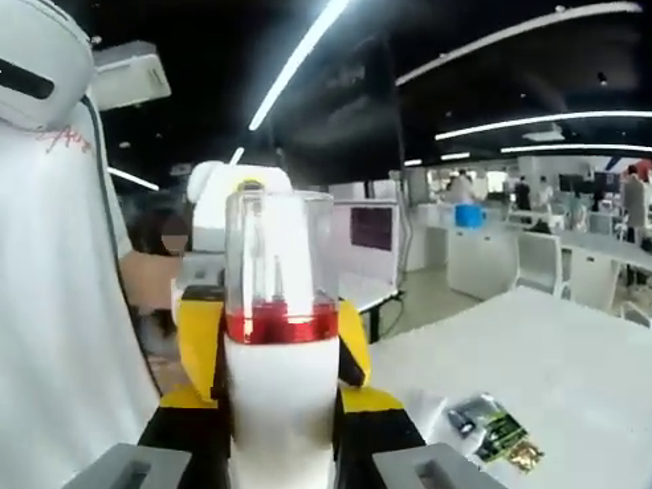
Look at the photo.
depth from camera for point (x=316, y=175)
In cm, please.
84.2
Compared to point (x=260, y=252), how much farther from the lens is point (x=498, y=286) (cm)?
226.4
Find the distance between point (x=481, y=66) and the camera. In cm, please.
256.4
